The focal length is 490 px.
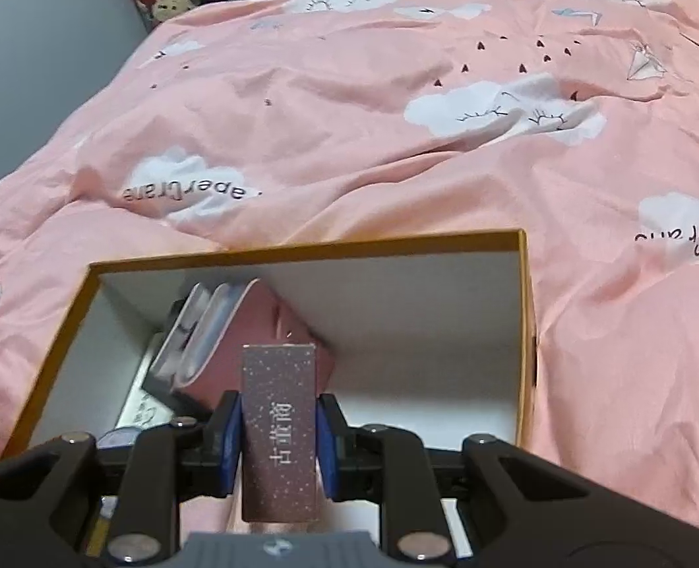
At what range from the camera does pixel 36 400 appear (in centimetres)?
27.9

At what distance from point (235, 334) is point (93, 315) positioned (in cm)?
14.1

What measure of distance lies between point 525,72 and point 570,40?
11.4cm

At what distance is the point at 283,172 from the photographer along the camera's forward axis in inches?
20.06

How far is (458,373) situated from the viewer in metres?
0.31

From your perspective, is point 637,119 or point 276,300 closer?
point 276,300

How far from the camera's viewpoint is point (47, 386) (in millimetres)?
289

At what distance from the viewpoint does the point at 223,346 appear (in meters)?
0.27

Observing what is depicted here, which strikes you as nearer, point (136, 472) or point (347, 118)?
point (136, 472)

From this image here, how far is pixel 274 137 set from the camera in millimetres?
525

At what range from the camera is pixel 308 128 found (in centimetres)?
51.5

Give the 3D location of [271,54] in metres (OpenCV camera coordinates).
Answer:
(-0.094, -0.299, 0.591)

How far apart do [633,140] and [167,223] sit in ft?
1.74

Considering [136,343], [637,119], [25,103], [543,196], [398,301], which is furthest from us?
[25,103]

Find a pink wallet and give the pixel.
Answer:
[270, 332]

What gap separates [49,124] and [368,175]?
160.2 cm

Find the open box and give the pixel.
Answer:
(525, 332)

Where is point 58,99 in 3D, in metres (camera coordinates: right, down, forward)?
(-1.073, -0.709, 1.536)

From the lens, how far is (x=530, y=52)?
56.1 centimetres
